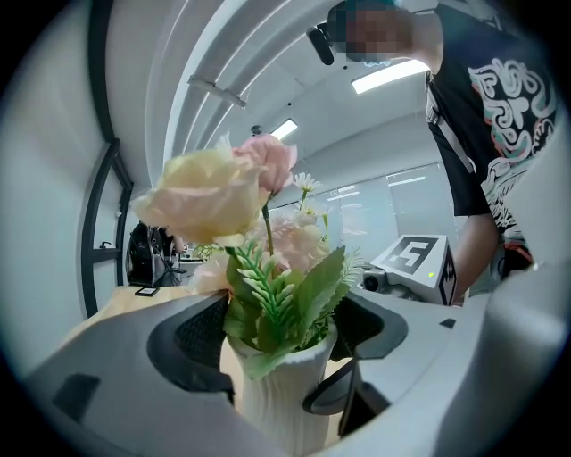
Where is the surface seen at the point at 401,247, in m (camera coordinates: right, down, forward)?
(0.153, 0.028, 0.141)

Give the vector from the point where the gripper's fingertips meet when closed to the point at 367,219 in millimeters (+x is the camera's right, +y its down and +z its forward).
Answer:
(1782, -203, 2526)

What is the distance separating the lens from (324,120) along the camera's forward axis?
89.93 inches

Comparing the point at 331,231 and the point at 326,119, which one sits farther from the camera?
the point at 331,231

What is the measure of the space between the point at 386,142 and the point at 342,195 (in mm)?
1579

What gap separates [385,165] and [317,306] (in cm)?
333.9

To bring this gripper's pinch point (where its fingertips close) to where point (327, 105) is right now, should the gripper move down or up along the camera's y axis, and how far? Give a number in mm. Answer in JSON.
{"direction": "up", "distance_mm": 2257}

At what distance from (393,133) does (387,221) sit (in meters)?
1.940

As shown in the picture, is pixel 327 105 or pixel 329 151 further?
pixel 329 151

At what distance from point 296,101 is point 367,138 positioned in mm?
1810

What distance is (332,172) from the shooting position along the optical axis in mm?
3136

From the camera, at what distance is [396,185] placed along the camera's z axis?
7.310 ft

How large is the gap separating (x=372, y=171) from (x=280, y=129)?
208.4cm

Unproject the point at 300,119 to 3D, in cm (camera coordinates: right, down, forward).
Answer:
(31.9, -212.9, 225.3)

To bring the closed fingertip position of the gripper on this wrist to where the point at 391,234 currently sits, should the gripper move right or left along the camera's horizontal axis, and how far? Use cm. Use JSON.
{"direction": "right", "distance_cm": 215.0}

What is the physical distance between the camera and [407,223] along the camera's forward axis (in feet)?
6.844

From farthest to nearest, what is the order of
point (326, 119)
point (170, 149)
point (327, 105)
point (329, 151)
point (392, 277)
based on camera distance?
1. point (329, 151)
2. point (326, 119)
3. point (327, 105)
4. point (170, 149)
5. point (392, 277)

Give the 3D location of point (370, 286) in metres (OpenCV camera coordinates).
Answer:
(0.094, 0.066, 0.124)

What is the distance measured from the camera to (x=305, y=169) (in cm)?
368.7

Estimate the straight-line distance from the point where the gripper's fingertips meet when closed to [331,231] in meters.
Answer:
3.257

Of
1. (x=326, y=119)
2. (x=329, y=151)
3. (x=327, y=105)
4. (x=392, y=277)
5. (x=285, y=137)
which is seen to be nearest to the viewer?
(x=392, y=277)

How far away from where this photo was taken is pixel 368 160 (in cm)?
251.9

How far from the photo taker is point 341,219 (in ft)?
9.911

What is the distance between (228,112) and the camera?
1916 mm

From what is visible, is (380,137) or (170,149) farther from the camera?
(380,137)

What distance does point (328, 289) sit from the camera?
65mm

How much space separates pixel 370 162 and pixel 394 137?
776 millimetres
